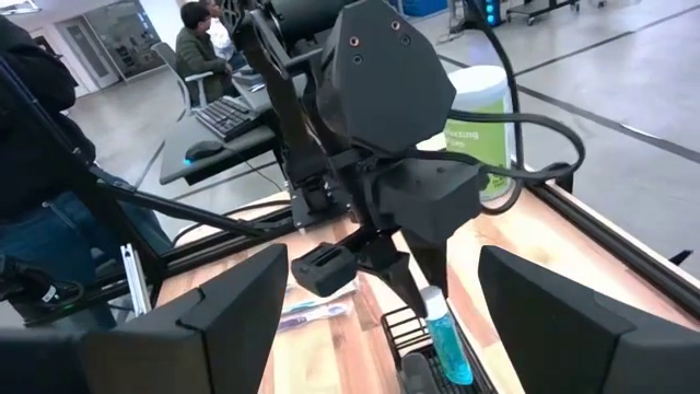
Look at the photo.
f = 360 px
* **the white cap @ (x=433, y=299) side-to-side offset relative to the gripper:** 5.9 cm right
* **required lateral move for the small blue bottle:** right
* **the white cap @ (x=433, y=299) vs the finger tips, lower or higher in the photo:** lower
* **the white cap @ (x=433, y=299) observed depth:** 29.9 cm
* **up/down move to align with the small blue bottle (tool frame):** 14.6 cm down
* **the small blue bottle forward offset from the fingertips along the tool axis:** 14.8 cm
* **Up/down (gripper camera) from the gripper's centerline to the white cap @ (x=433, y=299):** down
